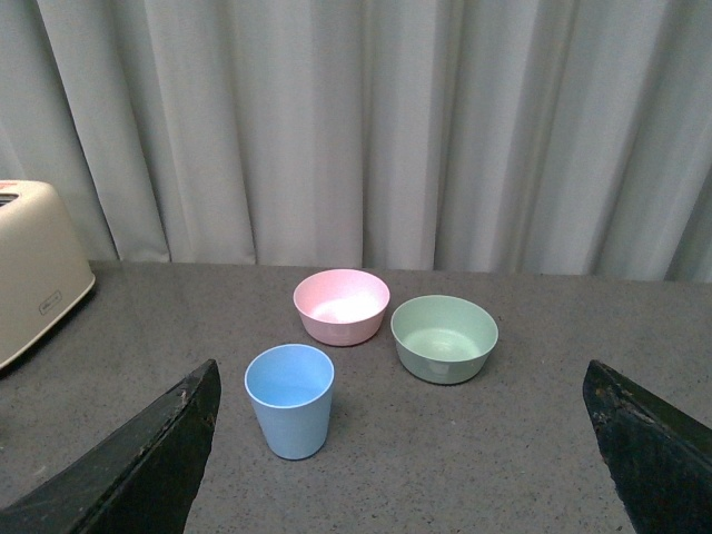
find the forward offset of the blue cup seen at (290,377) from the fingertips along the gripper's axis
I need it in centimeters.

24.3 cm

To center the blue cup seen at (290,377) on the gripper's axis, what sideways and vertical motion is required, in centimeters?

left: 7.2 cm, then down: 23.2 cm

